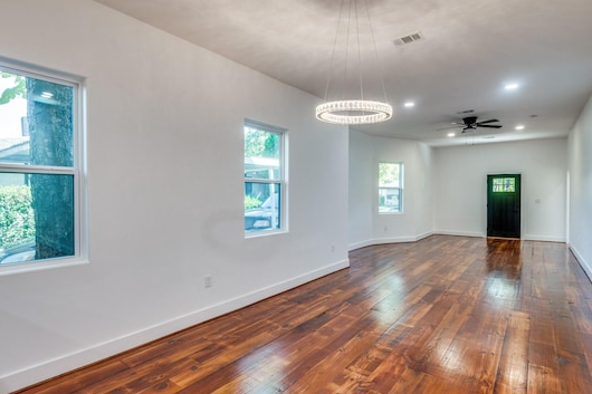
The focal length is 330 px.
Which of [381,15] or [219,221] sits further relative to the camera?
[219,221]

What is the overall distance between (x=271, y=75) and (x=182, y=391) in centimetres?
350

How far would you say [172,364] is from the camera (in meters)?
2.49

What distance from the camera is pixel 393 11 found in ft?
9.14

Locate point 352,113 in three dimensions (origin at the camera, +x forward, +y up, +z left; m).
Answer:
(6.18, 1.53, -1.03)

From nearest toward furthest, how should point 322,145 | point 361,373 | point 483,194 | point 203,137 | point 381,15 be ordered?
point 361,373, point 381,15, point 203,137, point 322,145, point 483,194

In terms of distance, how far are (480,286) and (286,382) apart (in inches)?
142

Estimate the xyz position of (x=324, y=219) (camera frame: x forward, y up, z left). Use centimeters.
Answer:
(522, -36, -44)

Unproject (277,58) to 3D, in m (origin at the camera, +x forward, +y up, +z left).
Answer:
(3.70, 1.51, 0.21)

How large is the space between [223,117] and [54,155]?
5.40ft

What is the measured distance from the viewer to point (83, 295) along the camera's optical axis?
2.45 metres

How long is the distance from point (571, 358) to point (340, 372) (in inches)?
73.3

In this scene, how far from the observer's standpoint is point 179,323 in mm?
3088

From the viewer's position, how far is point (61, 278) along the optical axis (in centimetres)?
234

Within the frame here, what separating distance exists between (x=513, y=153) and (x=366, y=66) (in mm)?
7829

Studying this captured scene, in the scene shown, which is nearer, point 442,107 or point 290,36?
point 290,36

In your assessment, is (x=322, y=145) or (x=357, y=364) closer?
(x=357, y=364)

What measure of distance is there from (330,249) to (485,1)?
3.73 meters

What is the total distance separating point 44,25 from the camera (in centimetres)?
232

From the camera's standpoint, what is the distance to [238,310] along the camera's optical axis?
3.66 metres

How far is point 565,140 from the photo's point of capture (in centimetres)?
906

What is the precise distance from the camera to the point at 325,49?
350 cm

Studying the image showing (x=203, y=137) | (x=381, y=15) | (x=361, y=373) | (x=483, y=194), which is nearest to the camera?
(x=361, y=373)
